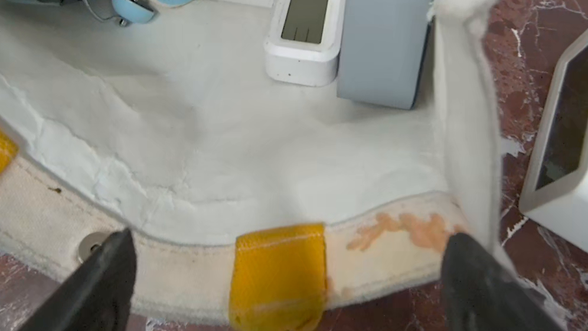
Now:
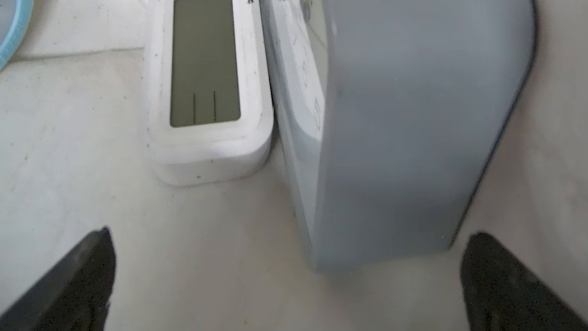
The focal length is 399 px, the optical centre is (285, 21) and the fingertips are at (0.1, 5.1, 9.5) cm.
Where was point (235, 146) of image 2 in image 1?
[314, 55]
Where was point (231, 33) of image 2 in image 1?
[326, 2]
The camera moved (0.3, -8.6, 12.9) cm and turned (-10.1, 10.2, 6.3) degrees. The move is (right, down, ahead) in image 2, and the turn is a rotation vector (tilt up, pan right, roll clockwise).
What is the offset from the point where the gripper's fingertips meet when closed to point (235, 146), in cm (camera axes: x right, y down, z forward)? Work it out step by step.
Same point in image 1: (314, 55)
Lens distortion: small
Without the rotation = (314, 55) rotated by (10.1, -10.2, -6.3) degrees = (242, -15)
Parallax in y = -15 − 146 = -161 px
Pixels from centre = -15 − 21 = -36 px
Depth = (focal length × move down − pixels from centre × move ahead) ÷ parallax = (399 × (-8.6) − (-36) × 12.9) ÷ (-161) = (-3431.4 − (-464.4)) ÷ (-161) = -2967 ÷ (-161) = 18.4 cm
Right of the camera ≈ -2.3 cm
Down from the camera ≈ 5.4 cm
Offset = (right, down, depth) − fingertips = (-2.3, 5.4, 18.4) − (0.1, 5.1, 9.5) = (-2.4, 0.3, 8.9) cm
Between the fingers? no
